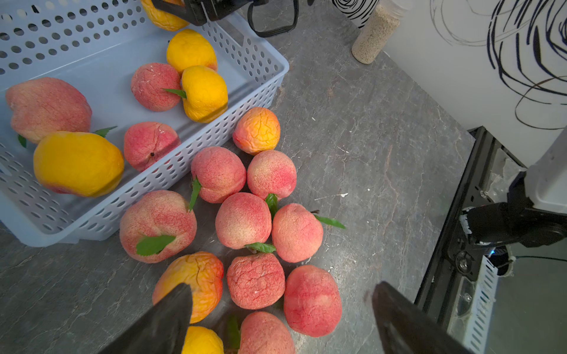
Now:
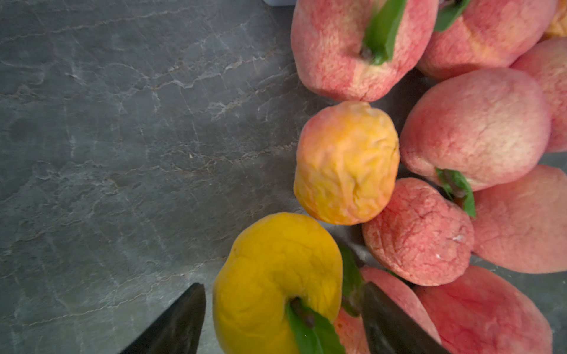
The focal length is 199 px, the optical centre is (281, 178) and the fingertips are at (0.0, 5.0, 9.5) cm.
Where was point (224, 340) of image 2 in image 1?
out of view
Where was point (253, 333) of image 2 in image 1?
out of view
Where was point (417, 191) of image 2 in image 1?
[234, 267]
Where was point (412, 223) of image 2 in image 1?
[234, 289]
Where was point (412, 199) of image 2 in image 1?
[232, 275]
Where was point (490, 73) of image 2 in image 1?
[224, 206]
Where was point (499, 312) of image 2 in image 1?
[299, 291]
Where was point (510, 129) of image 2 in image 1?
[236, 228]
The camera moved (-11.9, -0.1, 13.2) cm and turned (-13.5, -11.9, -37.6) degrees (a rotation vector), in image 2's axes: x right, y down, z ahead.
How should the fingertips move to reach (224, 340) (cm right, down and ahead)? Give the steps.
In image 1: out of view, so can't triangulate
Depth ≈ 8.3 cm
Right of the camera ≈ -2.4 cm
Down from the camera ≈ 6.4 cm
Offset = (right, down, depth) − fingertips = (-2.4, 6.4, 8.3) − (0.0, 5.0, 9.5) = (-2.4, 1.4, -1.2) cm
Between the fingers? maybe
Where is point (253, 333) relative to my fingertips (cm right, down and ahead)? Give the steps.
In image 1: out of view, so can't triangulate
Depth ≈ 8.0 cm
Right of the camera ≈ -1.2 cm
Down from the camera ≈ 5.9 cm
Offset = (right, down, depth) − fingertips = (-1.2, 5.9, 8.0) − (0.0, 5.0, 9.5) = (-1.2, 0.9, -1.5) cm
Between the fingers? yes
